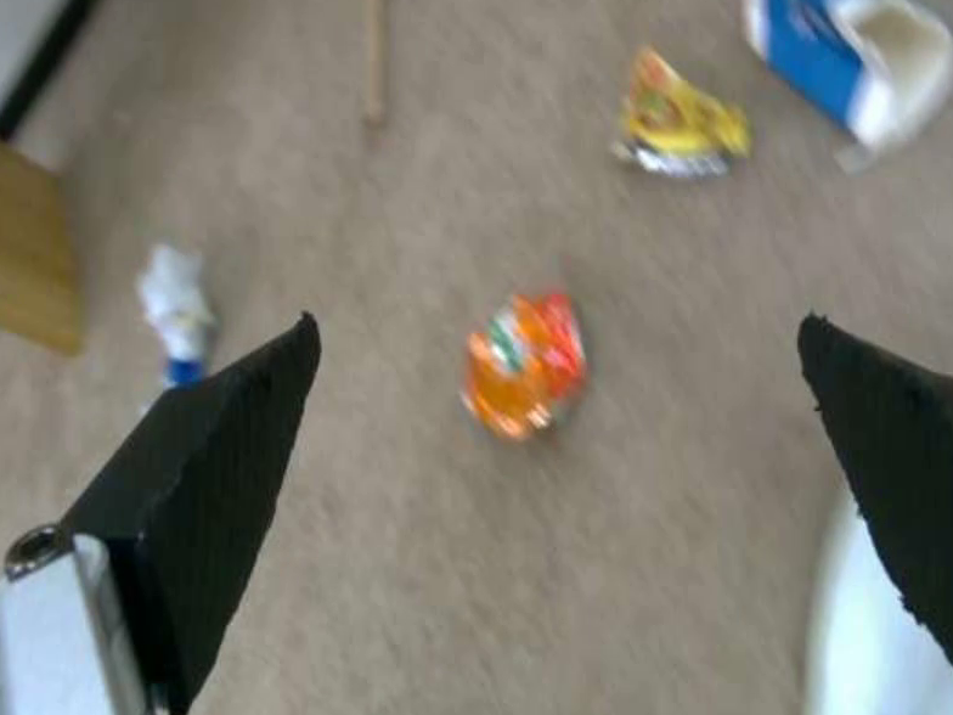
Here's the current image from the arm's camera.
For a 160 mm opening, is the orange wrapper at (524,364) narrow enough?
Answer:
yes
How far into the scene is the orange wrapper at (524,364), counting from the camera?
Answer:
roughly 17.0 in
